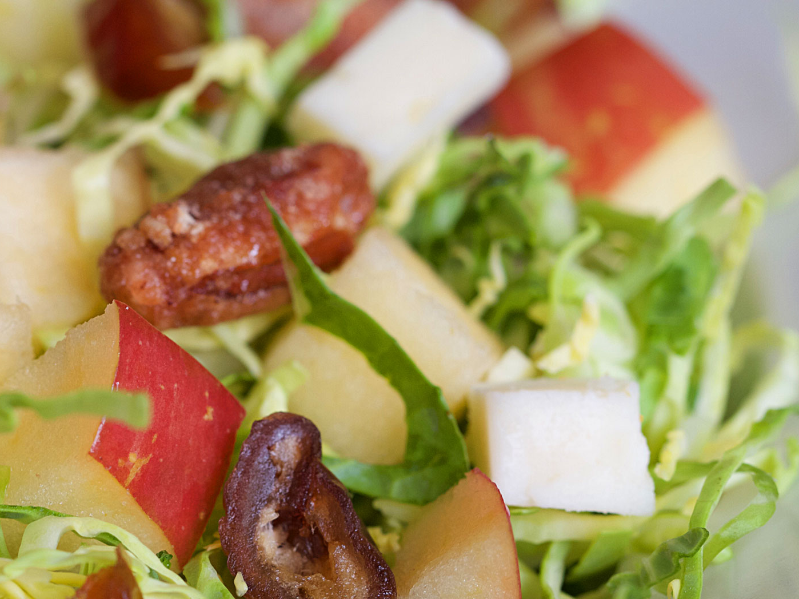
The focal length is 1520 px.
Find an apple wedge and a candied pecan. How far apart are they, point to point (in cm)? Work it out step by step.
Apple wedge: at (113, 451), depth ≈ 13.3 cm
Candied pecan: at (238, 236), depth ≈ 15.2 cm
Offset in the image plane ≈ 2.4 cm
Depth offset = 15.2 - 13.3 = 1.9 cm
Straight-line distance = √(offset in the image plane² + depth offset²) = √(2.4² + 1.9²) = 3.1 cm
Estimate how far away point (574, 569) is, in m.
0.152
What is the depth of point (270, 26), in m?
0.207
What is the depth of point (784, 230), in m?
0.192
